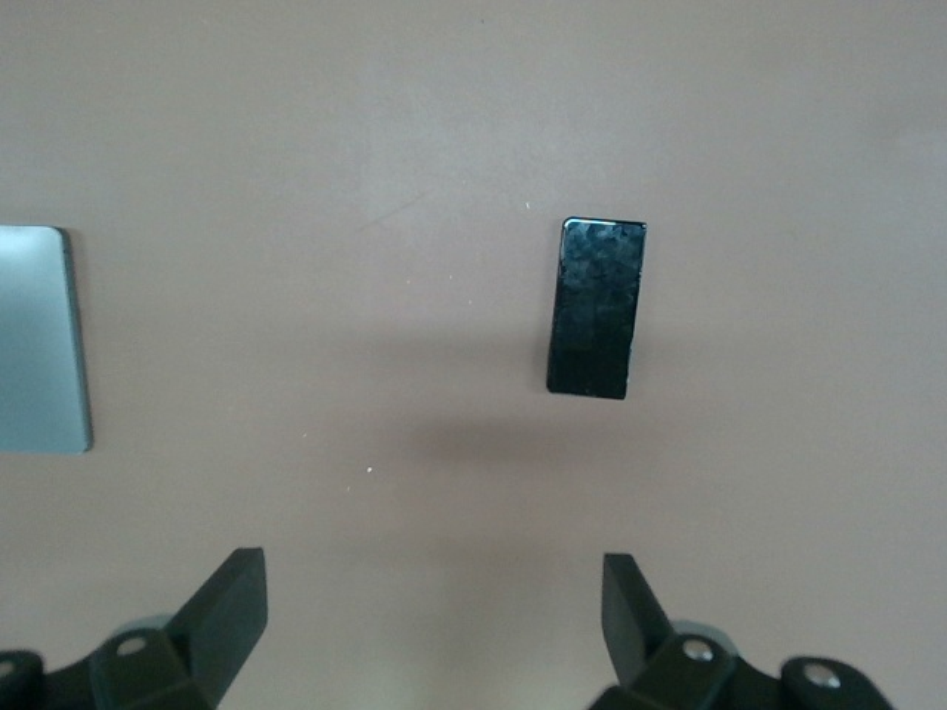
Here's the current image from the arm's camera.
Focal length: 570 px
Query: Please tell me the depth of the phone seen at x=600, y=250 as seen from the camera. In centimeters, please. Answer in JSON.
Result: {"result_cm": 49.4}
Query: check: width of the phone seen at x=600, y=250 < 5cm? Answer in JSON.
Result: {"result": false}
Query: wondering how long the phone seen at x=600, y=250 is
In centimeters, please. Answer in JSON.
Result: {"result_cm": 15.5}
